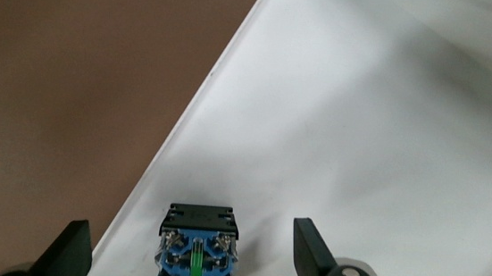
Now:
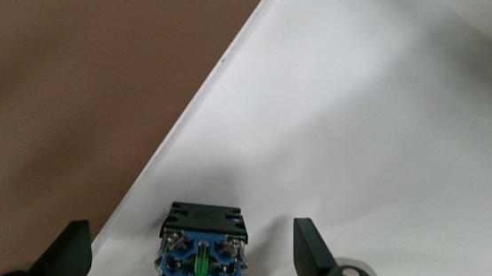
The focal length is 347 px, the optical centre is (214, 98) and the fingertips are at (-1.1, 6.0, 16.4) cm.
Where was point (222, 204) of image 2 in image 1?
[216, 204]
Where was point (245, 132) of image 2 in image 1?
[235, 137]
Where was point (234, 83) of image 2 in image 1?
[223, 93]
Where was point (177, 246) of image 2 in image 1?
[174, 243]
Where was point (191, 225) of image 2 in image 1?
[186, 224]
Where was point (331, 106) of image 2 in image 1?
[315, 111]
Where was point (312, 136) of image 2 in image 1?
[298, 138]
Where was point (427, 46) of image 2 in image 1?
[401, 55]
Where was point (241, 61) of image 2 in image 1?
[229, 73]
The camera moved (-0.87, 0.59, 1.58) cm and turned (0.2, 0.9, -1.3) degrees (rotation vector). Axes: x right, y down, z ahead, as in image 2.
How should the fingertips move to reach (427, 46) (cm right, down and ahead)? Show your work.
Match in image 1: (401, 55)
Lens distortion: small
Without the rotation = (401, 55) rotated by (-0.2, -0.9, 1.3) degrees = (395, 61)
Shift in x = 395 - 427 = -32 px
Pixels from centre = 395 - 214 = 181 px
Depth = (focal length * move right - pixels from centre * move ahead) / shift = (347 * (-0.87) - 181 * 1.58) / (-32) = (-301.89 - 285.98) / (-32) = -587.87 / (-32) = 18.4 cm
Right of the camera = (x - centre x) * depth / focal length = (427 - 214) * 18.4 / 347 = 11.3 cm
Down from the camera = (y - centre y) * depth / focal length = (46 - 98) * 18.4 / 347 = -2.8 cm
Offset = (right, down, depth) - fingertips = (11.3, -2.8, 18.4) - (-1.1, 6.0, 16.4) = (12.4, -8.8, 2.0) cm
Is that point where the fingertips would close? no
